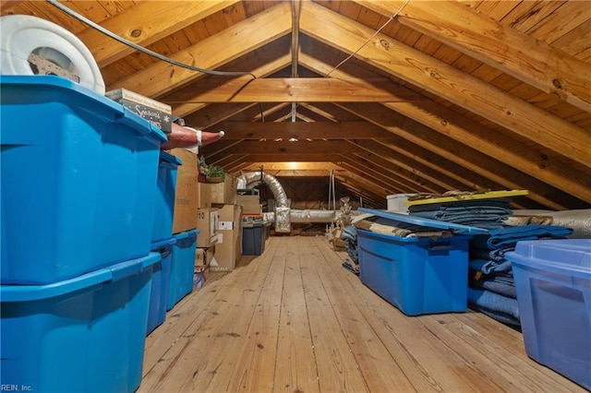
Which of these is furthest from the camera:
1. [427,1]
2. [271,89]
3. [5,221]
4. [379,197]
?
[379,197]

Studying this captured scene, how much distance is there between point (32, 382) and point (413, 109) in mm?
2666

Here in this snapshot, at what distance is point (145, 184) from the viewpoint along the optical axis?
3.00 feet

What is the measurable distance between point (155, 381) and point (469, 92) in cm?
244

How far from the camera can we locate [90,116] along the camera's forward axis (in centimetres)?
67

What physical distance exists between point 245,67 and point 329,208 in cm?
499

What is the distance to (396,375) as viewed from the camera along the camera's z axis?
1.06 m

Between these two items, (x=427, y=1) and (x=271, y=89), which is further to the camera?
(x=271, y=89)

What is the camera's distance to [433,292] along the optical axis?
1622 mm

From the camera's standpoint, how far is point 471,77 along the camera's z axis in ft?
6.07

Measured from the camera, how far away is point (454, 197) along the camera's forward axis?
171cm

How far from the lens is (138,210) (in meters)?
0.89

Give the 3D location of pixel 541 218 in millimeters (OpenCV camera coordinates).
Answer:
(1598, 141, 1685)

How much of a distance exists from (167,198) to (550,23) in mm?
2176

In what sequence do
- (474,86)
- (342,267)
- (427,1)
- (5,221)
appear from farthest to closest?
(342,267) > (474,86) > (427,1) > (5,221)

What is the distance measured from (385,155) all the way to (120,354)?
3576mm

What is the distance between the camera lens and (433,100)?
2.30m

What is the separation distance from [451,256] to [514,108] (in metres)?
1.12

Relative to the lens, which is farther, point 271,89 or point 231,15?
point 271,89

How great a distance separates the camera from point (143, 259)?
2.92 ft

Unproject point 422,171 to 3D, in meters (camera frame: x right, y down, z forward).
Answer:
(1.76, -0.35, 3.59)

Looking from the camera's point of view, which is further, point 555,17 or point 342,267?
point 342,267

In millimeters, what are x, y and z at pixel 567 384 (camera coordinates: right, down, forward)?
(1040, 718, 992)
